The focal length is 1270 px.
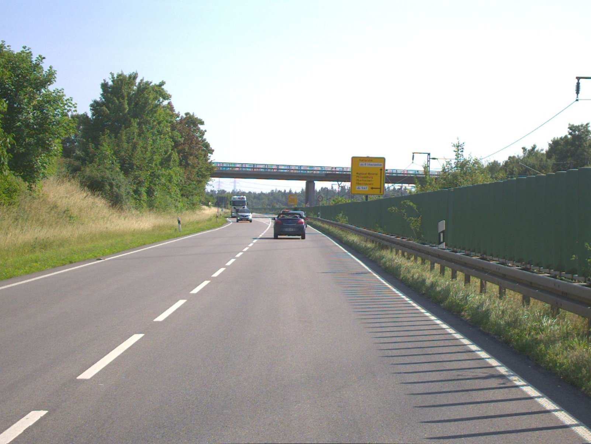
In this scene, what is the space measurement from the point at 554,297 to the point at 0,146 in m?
31.5

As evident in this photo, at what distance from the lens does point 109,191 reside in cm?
7795

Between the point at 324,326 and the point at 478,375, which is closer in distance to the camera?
the point at 478,375

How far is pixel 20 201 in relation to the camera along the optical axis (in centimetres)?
4758

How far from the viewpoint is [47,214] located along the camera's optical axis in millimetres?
51892

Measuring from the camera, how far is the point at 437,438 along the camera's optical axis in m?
8.40

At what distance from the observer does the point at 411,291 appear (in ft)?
80.5

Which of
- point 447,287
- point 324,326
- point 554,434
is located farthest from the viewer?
point 447,287

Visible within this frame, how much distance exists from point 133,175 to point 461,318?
61.6 m

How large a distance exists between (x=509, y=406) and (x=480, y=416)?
457 millimetres

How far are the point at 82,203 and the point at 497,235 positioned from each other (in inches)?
1732

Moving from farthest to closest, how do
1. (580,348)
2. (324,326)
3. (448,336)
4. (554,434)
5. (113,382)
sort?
(324,326)
(448,336)
(580,348)
(113,382)
(554,434)

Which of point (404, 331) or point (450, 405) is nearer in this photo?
point (450, 405)

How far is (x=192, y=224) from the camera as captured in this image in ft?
253

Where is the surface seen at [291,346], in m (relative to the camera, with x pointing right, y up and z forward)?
(-0.04, -1.40, 14.43)

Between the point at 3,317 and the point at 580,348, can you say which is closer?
the point at 580,348

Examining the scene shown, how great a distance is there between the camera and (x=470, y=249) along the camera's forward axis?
24310 mm

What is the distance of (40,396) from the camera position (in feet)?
34.7

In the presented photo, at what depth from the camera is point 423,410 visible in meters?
9.71

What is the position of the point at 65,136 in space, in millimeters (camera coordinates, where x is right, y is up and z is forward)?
(-9827, 3620, 54167)

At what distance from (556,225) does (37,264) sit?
1947cm

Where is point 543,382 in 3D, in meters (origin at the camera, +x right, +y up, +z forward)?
(2.23, -1.43, 11.35)

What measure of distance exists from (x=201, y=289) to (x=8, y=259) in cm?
1081
